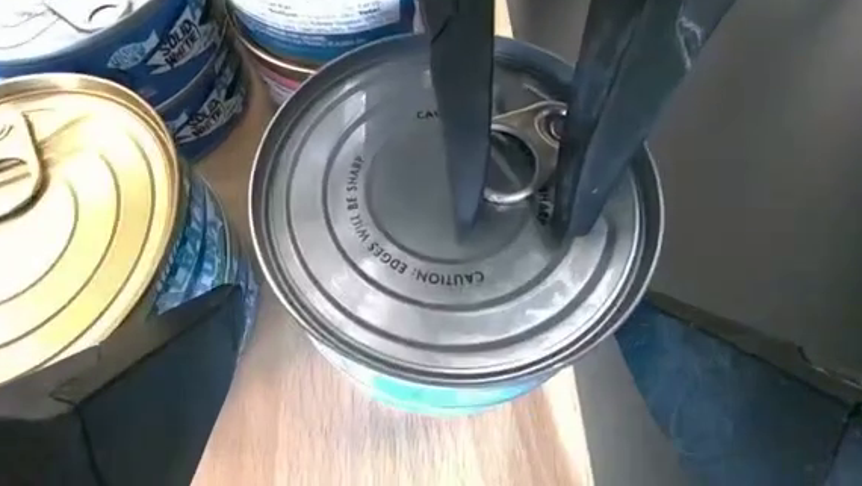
If you push the gold-lidded can located at (35,229) toward the centre of the photo, on which side of it are you, left or right? Left
If a plan requires the blue-labelled can located at (65,17) to be right of the gripper in the camera view, is that requirement met? No
In the camera's view, would moving the gripper a little to the left bring it sideways nearer to the blue-labelled can located at (65,17)? Yes
